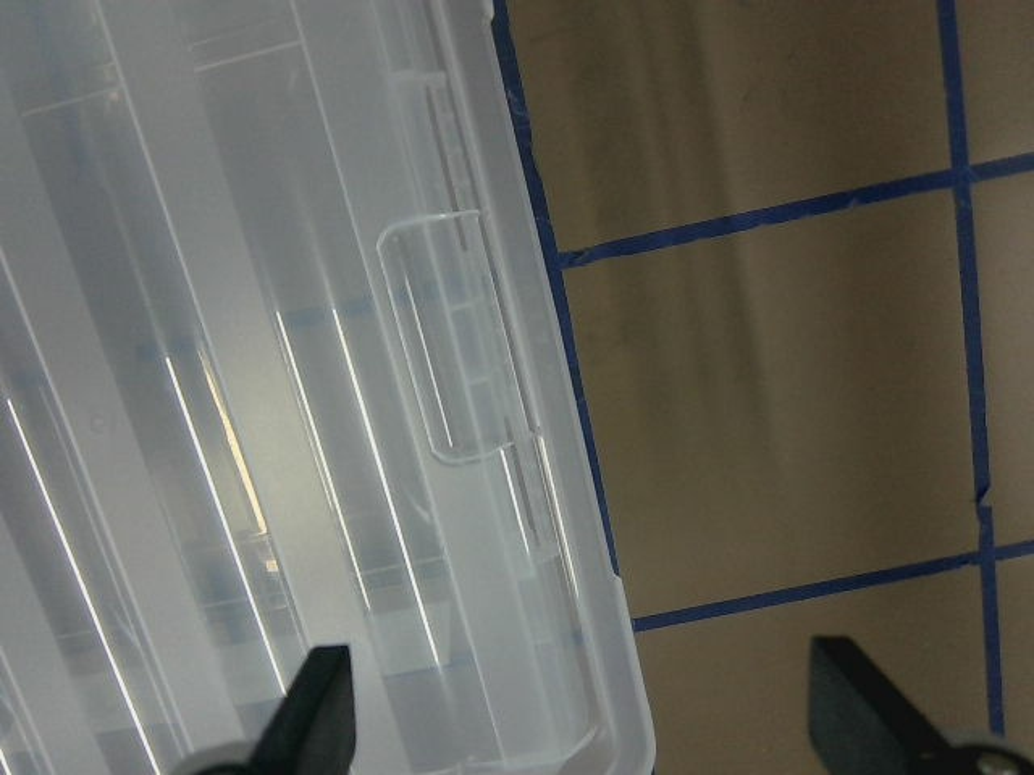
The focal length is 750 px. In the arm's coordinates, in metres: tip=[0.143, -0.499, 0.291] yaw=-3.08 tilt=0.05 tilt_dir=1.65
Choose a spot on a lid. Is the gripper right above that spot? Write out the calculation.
Lid: at (288, 420)
Where the gripper would land: (554, 501)
Gap right in the picture: about -0.120 m
Gap up in the picture: about 0.014 m
Picture right, in the arm's axes = (cos(yaw), sin(yaw)) = (cos(-3.08), sin(-3.08)) = (-0.998, -0.062)
Picture up, in the arm's axes = (-sin(yaw), cos(yaw)) = (0.062, -0.998)
Move = gap right * picture right + gap up * picture up = -0.120 * (-0.998, -0.062) + 0.014 * (0.062, -0.998) = (0.121, -0.007) m
Target = tip + move = (0.143, -0.499) + (0.121, -0.007) = (0.264, -0.506) m
Length of the move = sqrt(0.121^2 + (-0.007)^2) = 0.121 m
Lined up (within 0.02 m)? 0.121 >= 0.02, so no
